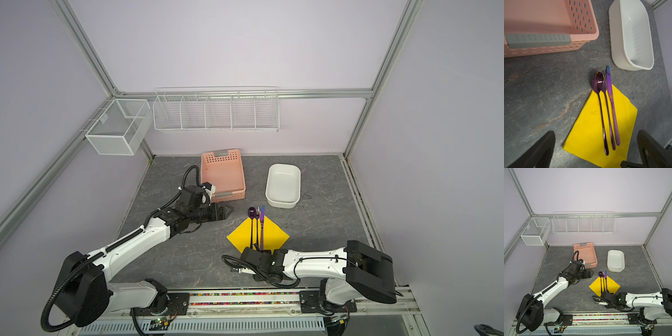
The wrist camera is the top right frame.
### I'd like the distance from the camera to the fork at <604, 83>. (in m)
0.277 m

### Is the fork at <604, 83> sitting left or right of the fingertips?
right

